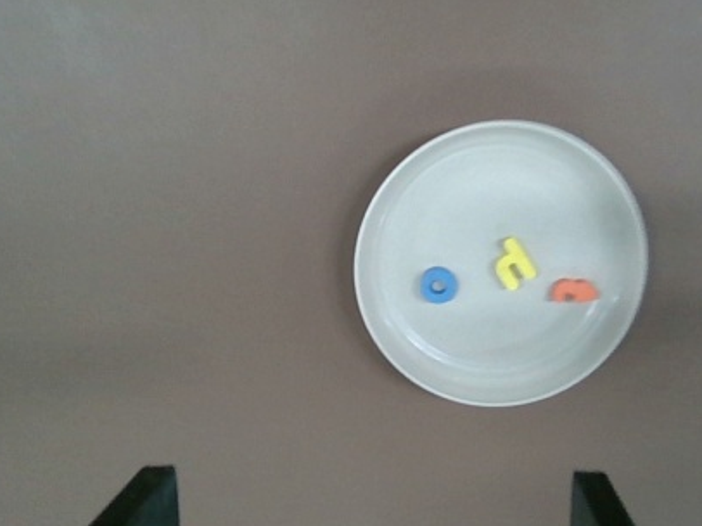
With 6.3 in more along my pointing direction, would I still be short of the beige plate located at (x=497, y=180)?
Yes
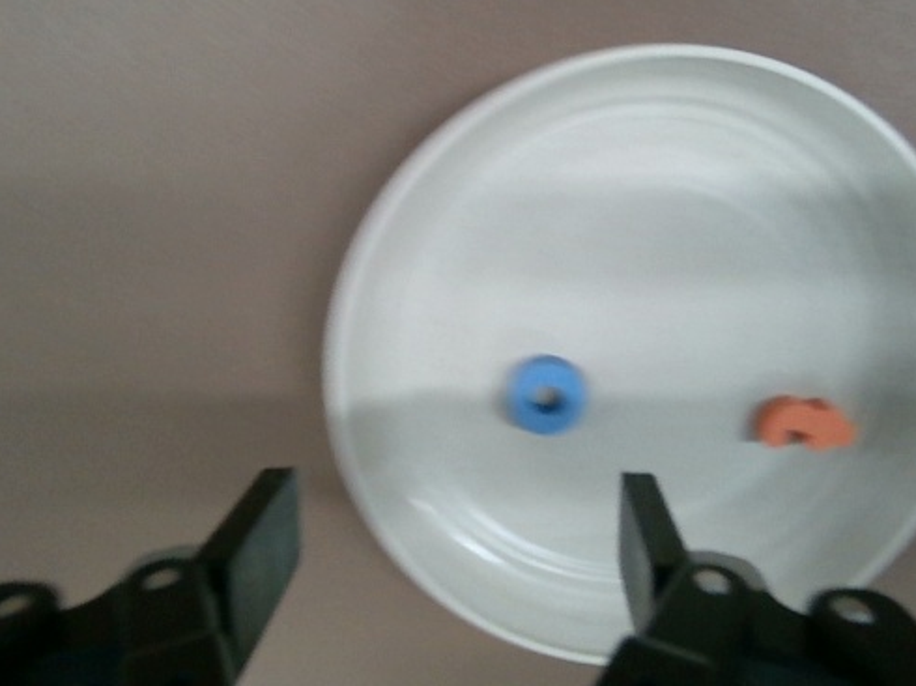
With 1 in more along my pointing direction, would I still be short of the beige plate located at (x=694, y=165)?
Yes
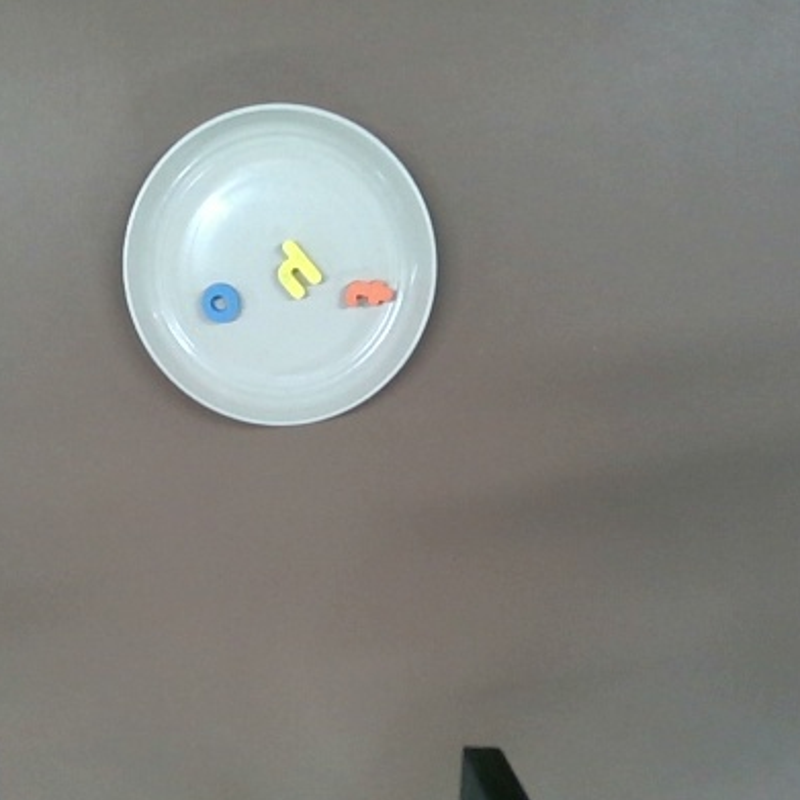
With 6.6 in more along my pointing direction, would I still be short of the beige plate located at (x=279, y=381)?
Yes
